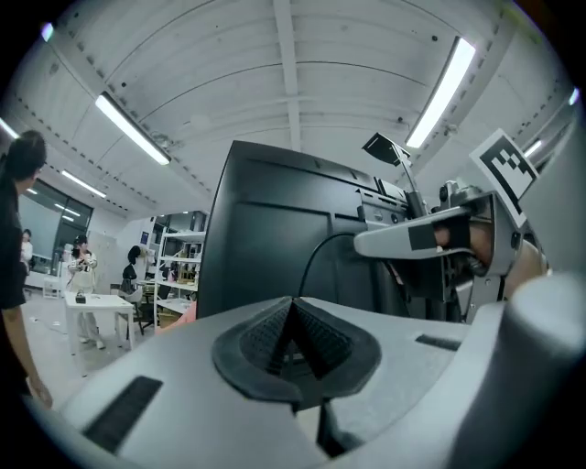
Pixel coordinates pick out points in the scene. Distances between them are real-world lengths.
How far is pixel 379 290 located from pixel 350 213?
8.54 inches

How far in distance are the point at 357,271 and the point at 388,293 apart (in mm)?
109

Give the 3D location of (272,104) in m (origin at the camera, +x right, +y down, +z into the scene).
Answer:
(-0.216, -1.444, 1.226)

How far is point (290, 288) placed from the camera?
9.58 inches

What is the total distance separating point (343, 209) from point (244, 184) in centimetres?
26.8

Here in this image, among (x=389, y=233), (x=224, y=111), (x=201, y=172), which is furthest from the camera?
(x=201, y=172)

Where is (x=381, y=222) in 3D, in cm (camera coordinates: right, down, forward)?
(20.9, -2.5, 29.0)

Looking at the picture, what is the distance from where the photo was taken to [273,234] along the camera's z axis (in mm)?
276

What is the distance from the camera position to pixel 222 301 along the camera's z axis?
205 millimetres

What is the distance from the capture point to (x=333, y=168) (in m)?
0.452

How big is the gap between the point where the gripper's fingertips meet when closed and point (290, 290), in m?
0.142

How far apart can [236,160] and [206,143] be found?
6.510ft

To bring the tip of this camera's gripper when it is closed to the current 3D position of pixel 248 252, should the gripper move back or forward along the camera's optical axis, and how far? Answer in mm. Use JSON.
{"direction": "forward", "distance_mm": 139}

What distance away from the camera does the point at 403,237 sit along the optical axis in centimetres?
9.1

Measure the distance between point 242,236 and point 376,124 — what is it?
7.122ft

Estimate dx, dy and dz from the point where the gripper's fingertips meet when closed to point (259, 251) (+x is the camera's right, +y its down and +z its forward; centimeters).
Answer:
(-6.8, -1.8, 14.5)

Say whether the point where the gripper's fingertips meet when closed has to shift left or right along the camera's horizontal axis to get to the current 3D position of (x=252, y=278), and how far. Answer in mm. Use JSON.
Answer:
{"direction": "left", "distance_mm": 77}

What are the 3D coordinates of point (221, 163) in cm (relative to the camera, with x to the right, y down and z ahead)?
(-116.2, -114.4, 200.7)

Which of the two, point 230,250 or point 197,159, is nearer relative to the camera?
point 230,250

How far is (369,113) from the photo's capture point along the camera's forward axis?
1.236 metres

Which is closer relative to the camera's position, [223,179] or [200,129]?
[223,179]

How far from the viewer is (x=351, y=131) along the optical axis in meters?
1.529

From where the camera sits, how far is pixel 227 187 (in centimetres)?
28.8

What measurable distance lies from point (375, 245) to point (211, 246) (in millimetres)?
256

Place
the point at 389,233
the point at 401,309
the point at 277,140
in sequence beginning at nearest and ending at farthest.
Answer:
the point at 389,233 < the point at 401,309 < the point at 277,140

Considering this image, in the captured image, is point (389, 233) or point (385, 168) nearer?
point (389, 233)

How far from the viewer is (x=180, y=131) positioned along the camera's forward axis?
1.306 metres
